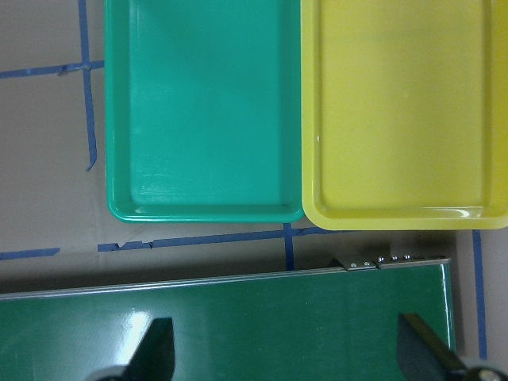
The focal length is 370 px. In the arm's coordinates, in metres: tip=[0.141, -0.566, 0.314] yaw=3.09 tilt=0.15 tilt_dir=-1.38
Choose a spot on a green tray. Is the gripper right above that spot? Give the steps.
Green tray: at (203, 73)
Spot straight below the gripper: (275, 244)
Error right in the picture ~ -0.086 m
Error up in the picture ~ 0.221 m
Picture right, in the arm's axes = (cos(yaw), sin(yaw)) = (cos(3.09), sin(3.09)) = (-0.999, 0.052)
Picture up, in the arm's axes = (-sin(yaw), cos(yaw)) = (-0.052, -0.999)
Move = error right * picture right + error up * picture up = -0.086 * (-0.999, 0.052) + 0.221 * (-0.052, -0.999) = (0.074, -0.225) m
Target = tip + move = (0.141, -0.566) + (0.074, -0.225) = (0.215, -0.791) m
Distance to move = sqrt(0.074**2 + (-0.225)**2) = 0.237 m
Lined up (within 0.02 m)? 0.237 >= 0.02, so no
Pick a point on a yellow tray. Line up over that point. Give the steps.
Yellow tray: at (405, 78)
Spot straight below the gripper: (275, 244)
Error right in the picture ~ 0.167 m
Error up in the picture ~ 0.204 m
Picture right, in the arm's axes = (cos(yaw), sin(yaw)) = (cos(3.09), sin(3.09)) = (-0.999, 0.052)
Picture up, in the arm's axes = (-sin(yaw), cos(yaw)) = (-0.052, -0.999)
Move = error right * picture right + error up * picture up = 0.167 * (-0.999, 0.052) + 0.204 * (-0.052, -0.999) = (-0.177, -0.195) m
Target = tip + move = (0.141, -0.566) + (-0.177, -0.195) = (-0.036, -0.761) m
Distance to move = sqrt((-0.177)**2 + (-0.195)**2) = 0.263 m
Lined up before the move (within 0.02 m)? 0.263 >= 0.02, so no
